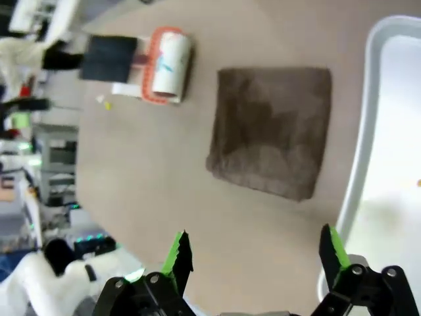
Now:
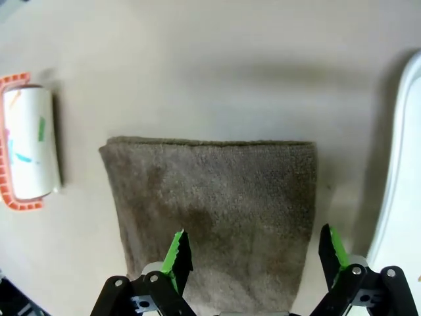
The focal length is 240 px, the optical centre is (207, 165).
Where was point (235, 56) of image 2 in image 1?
[295, 29]
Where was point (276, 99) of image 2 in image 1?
[312, 47]
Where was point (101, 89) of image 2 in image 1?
[226, 42]
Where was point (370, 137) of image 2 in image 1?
[360, 65]
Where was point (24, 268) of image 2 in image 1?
[110, 181]
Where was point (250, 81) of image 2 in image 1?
[301, 40]
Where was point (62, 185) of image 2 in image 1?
[183, 98]
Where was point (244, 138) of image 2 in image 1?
[295, 65]
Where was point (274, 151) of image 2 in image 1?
[309, 69]
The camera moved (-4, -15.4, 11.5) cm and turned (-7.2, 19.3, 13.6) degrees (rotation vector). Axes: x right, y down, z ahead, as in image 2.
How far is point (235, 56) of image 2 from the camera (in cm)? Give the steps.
Match in image 1: (295, 29)
Lens distortion: too large to triangulate
Depth ≈ 14.2 cm
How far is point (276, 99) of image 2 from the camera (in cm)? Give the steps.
Match in image 1: (312, 47)
Lens distortion: too large to triangulate
Depth ≈ 14.1 cm
